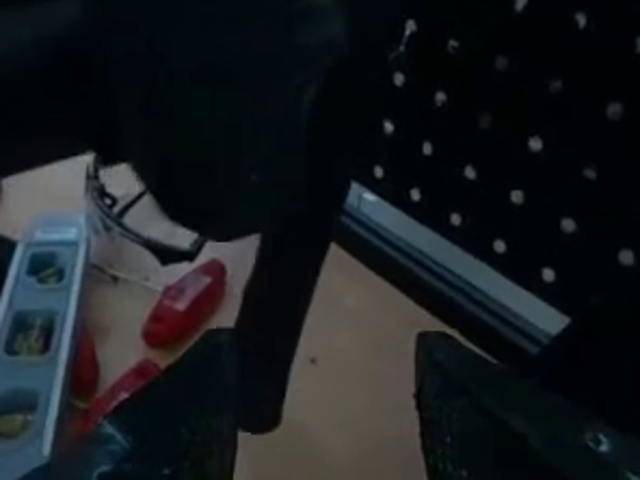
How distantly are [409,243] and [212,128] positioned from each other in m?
0.358

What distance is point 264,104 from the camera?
11.5cm

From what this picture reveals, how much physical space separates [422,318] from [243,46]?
0.345 metres

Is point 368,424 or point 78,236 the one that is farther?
point 78,236

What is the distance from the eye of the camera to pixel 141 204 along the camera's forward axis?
0.495 m

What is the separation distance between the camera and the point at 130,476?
0.198 feet

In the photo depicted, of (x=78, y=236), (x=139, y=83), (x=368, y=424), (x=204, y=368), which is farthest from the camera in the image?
(x=78, y=236)

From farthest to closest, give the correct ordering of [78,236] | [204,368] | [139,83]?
1. [78,236]
2. [139,83]
3. [204,368]

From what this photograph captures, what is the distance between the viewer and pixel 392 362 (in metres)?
0.401

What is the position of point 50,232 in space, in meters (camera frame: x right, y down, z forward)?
(-0.162, -0.005, 0.410)

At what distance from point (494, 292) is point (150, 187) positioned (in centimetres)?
33.5

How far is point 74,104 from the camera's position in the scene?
164 millimetres

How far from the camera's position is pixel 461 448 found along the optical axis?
0.086 meters

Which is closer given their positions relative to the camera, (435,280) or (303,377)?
(303,377)

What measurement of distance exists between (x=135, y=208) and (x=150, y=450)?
0.443m

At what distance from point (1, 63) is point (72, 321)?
22.1cm

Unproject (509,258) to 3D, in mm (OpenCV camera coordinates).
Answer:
(106, 10, 410)

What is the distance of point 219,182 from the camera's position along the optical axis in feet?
0.382

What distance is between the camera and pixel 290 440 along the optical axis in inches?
13.60

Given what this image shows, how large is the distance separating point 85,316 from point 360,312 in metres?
0.163

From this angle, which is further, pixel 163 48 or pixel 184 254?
pixel 184 254

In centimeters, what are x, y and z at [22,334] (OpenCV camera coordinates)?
(-14.9, 4.7, 33.9)

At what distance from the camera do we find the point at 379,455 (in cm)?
34.7
